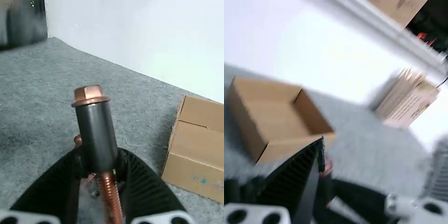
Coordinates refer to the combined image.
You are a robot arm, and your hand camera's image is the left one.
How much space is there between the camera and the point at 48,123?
1.115 ft

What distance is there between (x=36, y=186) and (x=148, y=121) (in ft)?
0.974

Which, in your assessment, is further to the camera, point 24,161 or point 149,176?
point 24,161

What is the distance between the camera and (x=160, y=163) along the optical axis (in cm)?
28.6

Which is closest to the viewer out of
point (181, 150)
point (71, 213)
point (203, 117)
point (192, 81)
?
point (71, 213)

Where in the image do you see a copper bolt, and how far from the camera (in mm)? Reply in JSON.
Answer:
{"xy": [91, 95], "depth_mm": 115}

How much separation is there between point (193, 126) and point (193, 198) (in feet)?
0.482

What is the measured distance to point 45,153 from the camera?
28.6 centimetres

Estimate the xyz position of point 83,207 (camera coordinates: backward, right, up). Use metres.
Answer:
(-0.225, -0.030, -0.101)

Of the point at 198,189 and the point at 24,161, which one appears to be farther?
the point at 24,161

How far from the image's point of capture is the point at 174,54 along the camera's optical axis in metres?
0.464

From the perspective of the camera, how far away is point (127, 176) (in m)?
0.102

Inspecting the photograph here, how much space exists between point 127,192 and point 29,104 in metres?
0.338

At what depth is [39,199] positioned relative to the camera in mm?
82

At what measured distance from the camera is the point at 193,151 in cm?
30.8

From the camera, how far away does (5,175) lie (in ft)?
0.828

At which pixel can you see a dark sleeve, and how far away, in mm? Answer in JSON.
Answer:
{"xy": [95, 135], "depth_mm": 110}

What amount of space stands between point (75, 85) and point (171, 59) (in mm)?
221

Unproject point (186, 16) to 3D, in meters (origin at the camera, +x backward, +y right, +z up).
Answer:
(-0.418, 0.147, 0.190)
